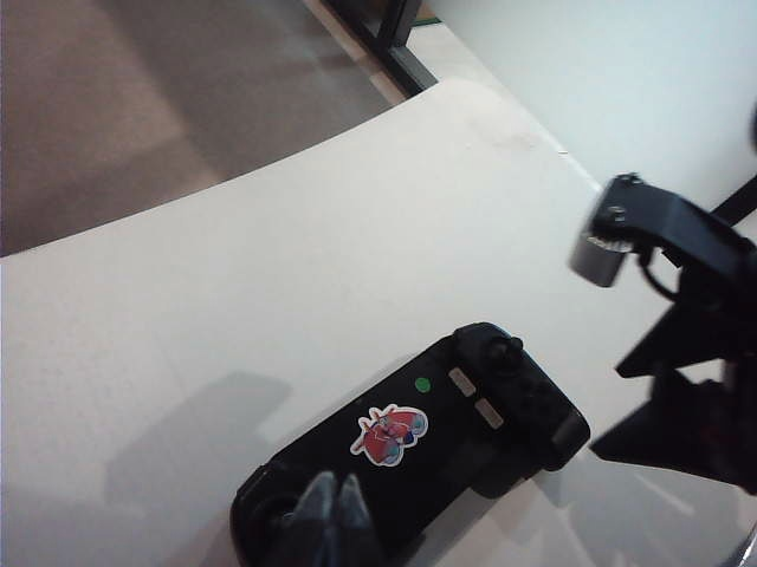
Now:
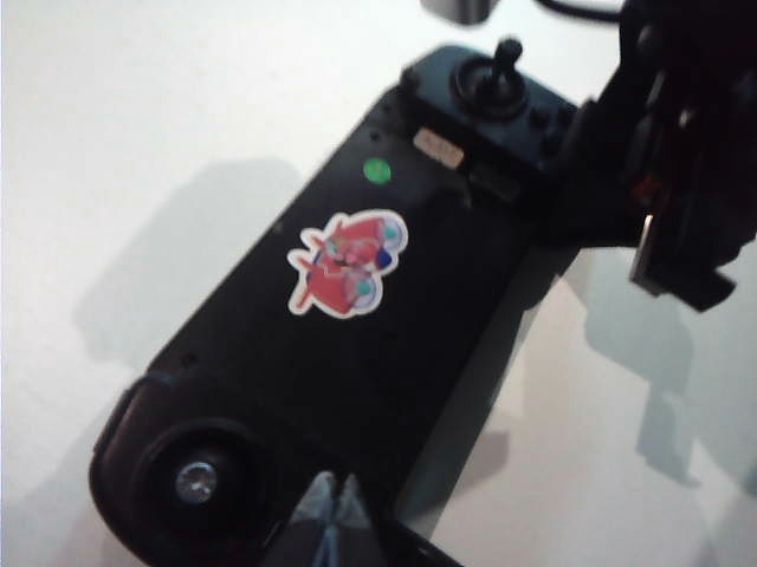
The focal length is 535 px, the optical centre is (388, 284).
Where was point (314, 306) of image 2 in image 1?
[363, 453]
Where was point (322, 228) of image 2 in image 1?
[382, 409]
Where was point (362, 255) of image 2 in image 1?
[398, 432]
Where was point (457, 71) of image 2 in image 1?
[487, 341]
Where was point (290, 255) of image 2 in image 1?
[360, 419]
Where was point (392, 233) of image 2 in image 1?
[419, 424]
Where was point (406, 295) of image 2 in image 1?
[415, 464]
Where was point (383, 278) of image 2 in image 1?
[405, 449]
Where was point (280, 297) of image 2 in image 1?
[347, 441]
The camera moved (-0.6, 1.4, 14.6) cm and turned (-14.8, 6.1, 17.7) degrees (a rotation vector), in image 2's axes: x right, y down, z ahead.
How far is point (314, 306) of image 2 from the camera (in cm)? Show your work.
In image 1: (363, 453)
Lens distortion: small
With the camera's turn undone = (363, 453) rotated by (14.8, -6.1, -17.7) degrees = (338, 320)
Shift in x = 338 - 314 = 24 px
Pixels from centre = 338 - 388 = -50 px
Depth = (focal length · move right - pixels from centre · move ahead) / shift = (535 · (-0.6) - (-50) · 14.6) / 24 = (-321 - (-730)) / 24 = 409 / 24 = 17.0 cm
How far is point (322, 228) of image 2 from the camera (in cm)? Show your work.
In image 1: (382, 409)
Lens distortion: small
With the camera's turn undone = (382, 409) rotated by (14.8, -6.1, -17.7) degrees = (343, 276)
Shift in y = 276 - 228 = 48 px
Pixels from centre = 276 - 284 = -8 px
Depth = (focal length · move down - pixels from centre · move ahead) / shift = (535 · 1.4 - (-8) · 14.6) / 48 = (749 - (-116.8)) / 48 = 865.8 / 48 = 18.0 cm
